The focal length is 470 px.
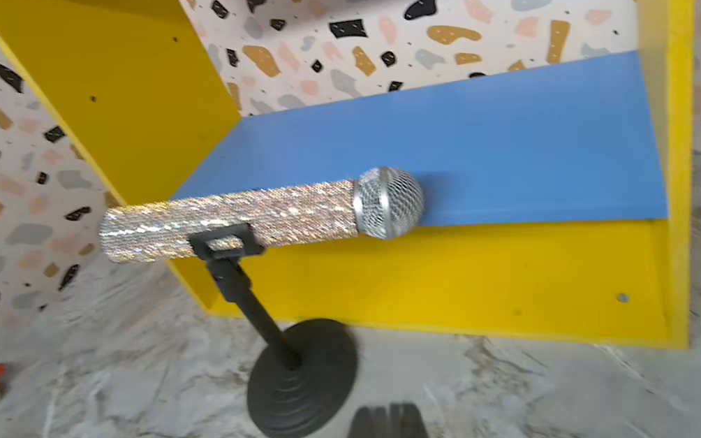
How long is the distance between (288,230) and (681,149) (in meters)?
0.254

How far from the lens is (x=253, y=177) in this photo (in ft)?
1.685

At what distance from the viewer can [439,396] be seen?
41.5cm

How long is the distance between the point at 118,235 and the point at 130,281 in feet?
1.402

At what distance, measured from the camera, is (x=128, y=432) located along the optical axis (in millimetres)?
534

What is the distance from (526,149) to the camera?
1.203ft

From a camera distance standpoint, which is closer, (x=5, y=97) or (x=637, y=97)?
(x=637, y=97)

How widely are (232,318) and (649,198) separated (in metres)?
0.467

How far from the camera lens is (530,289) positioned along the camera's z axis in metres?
0.438

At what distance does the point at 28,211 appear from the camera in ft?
2.669

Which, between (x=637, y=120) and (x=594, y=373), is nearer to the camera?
(x=637, y=120)

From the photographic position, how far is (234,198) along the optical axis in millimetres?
354

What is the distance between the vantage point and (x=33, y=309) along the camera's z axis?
0.831 metres

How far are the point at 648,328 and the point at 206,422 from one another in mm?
414

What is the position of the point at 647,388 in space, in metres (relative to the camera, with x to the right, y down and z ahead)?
(0.223, 0.117, 0.349)

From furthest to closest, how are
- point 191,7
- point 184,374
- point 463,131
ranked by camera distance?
1. point 191,7
2. point 184,374
3. point 463,131

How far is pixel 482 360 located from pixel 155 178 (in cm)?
38.7

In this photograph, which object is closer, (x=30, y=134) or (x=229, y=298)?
(x=229, y=298)

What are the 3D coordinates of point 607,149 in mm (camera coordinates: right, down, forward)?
(191, -48, 329)

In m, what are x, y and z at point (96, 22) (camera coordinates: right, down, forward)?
(-0.255, -0.187, 0.478)

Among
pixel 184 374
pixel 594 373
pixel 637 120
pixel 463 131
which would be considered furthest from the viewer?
pixel 184 374

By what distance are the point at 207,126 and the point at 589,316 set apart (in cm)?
47.3

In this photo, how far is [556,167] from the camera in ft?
1.113
